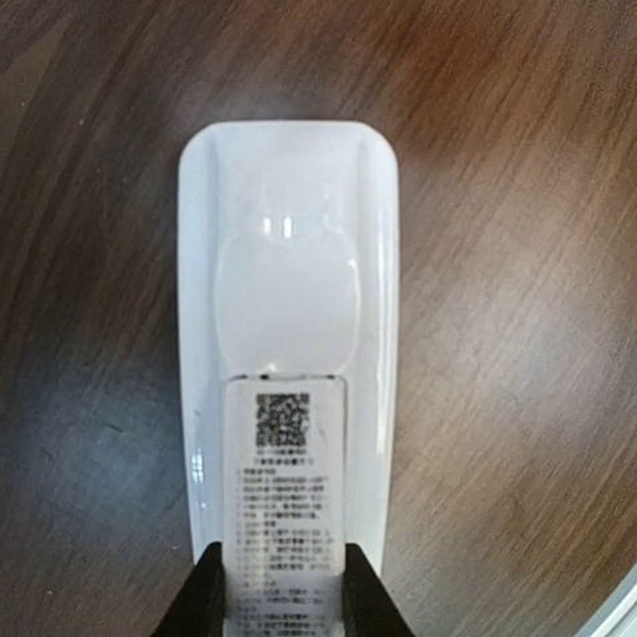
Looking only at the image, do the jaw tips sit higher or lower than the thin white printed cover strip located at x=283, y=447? Lower.
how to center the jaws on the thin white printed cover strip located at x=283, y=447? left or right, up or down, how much Left 0.000 meters, up 0.031 meters.
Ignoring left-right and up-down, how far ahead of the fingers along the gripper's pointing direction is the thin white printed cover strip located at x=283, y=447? 0.005 meters.
